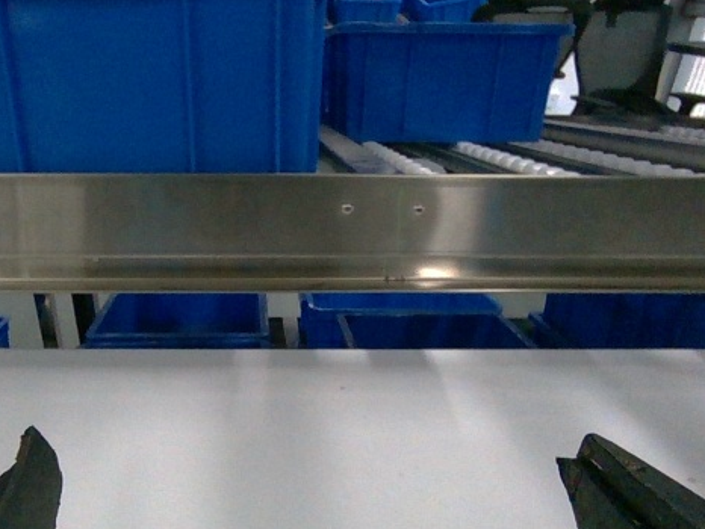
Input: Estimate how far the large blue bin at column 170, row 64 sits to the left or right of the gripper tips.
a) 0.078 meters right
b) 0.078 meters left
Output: b)
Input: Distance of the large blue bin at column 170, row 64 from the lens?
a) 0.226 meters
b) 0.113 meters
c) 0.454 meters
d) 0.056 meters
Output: c)
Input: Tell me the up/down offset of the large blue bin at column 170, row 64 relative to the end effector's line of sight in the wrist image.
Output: 0.007 meters up
